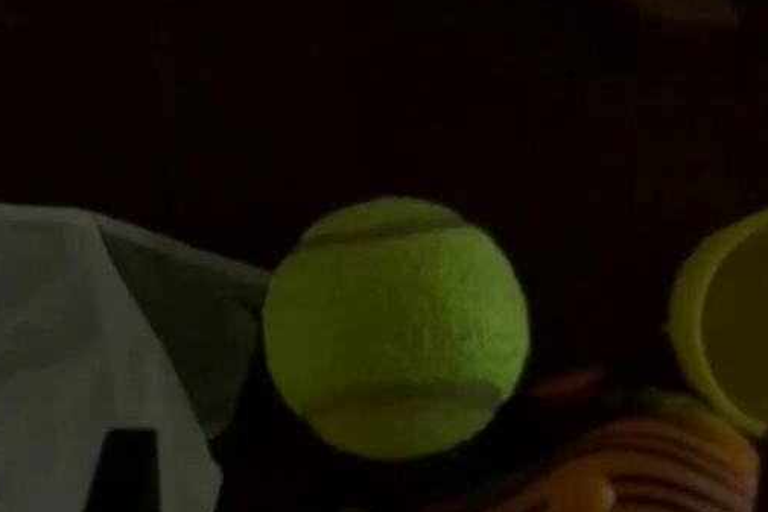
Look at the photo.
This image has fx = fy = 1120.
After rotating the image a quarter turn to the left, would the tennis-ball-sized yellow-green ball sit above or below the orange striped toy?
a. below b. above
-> a
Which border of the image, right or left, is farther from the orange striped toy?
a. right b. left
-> b
